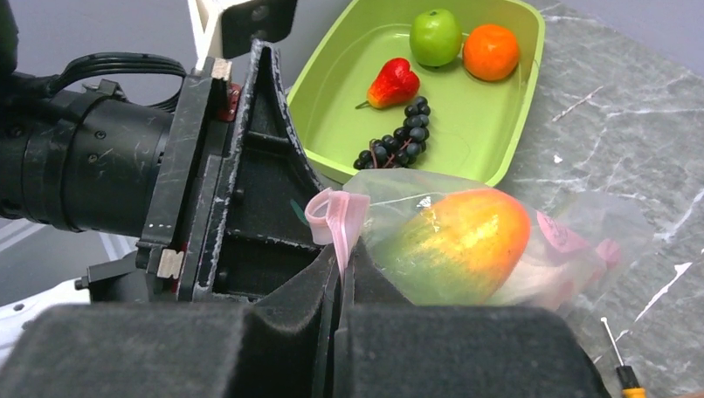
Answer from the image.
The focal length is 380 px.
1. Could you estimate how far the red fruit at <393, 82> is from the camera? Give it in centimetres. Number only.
51.7
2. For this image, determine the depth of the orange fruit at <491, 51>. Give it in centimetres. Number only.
52.3
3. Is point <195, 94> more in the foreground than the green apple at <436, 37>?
yes
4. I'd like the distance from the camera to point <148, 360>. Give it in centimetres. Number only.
3.1
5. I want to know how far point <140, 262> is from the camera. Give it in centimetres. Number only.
13.1
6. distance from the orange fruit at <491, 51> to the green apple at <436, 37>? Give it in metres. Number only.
0.080
